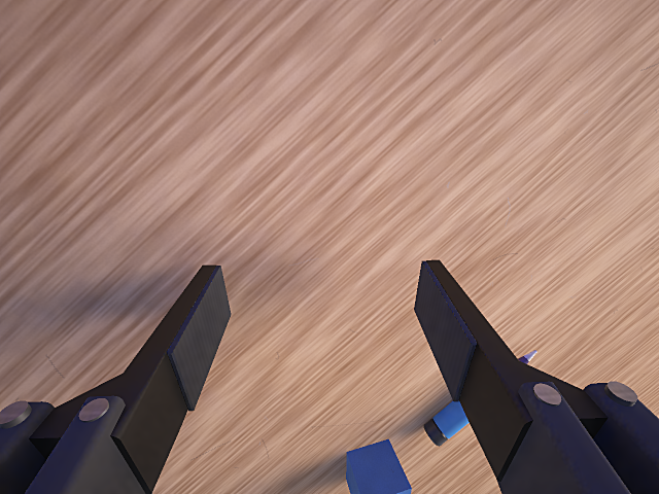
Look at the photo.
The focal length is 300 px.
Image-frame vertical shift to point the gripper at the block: down
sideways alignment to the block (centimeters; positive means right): 3
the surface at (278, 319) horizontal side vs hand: left
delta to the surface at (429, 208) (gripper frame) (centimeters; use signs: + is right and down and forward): (5, -2, 3)
